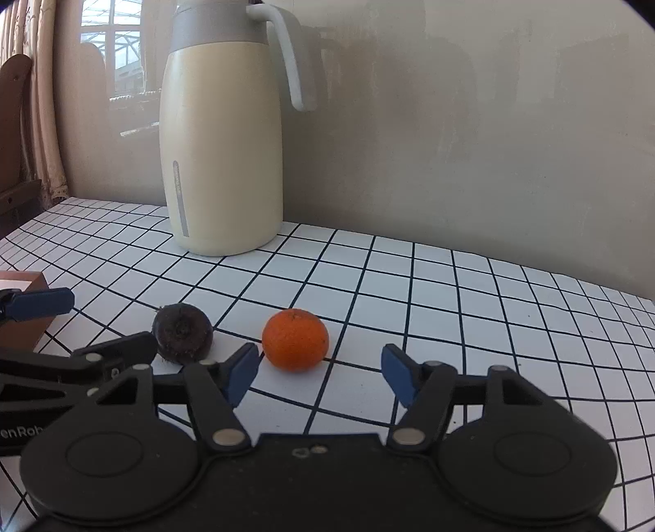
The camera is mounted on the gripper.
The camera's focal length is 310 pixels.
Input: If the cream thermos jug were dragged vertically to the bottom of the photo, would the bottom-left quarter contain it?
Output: yes
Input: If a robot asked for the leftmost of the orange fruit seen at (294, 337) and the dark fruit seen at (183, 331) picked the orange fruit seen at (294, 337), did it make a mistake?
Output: yes
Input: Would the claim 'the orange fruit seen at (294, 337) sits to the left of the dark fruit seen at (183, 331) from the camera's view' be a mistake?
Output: yes
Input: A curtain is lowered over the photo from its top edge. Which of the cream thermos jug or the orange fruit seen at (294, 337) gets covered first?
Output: the cream thermos jug
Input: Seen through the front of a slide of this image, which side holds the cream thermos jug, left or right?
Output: left
